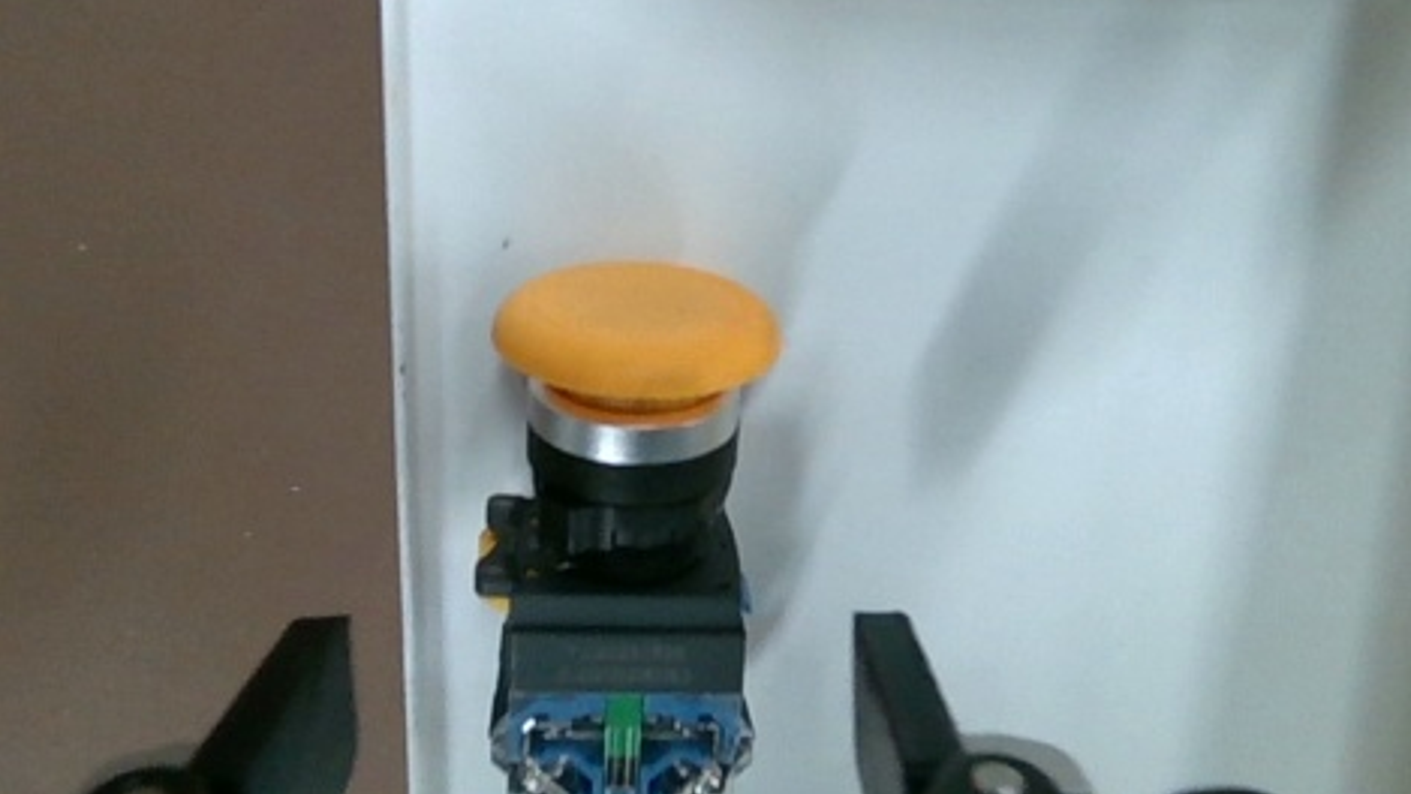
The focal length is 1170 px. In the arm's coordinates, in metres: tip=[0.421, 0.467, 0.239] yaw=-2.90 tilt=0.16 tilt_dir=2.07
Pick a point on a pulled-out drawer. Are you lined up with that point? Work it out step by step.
Pulled-out drawer: at (1150, 109)
Spot straight below the gripper: (602, 573)
Offset right in the picture ≈ 0.095 m
Offset up in the picture ≈ 0.068 m
Picture right, in the arm's axes = (cos(yaw), sin(yaw)) = (cos(-2.90), sin(-2.90)) = (-0.971, -0.239)
Picture up, in the arm's axes = (-sin(yaw), cos(yaw)) = (0.239, -0.971)
Move = offset right × picture right + offset up × picture up = 0.095 × (-0.971, -0.239) + 0.068 × (0.239, -0.971) = (-0.076, -0.089) m
Target = tip + move = (0.421, 0.467) + (-0.076, -0.089) = (0.345, 0.378) m
Length of the move = √((-0.076)² + (-0.089)²) = 0.117 m
Lined up (within 0.02 m)? 0.117 ≥ 0.02, so no
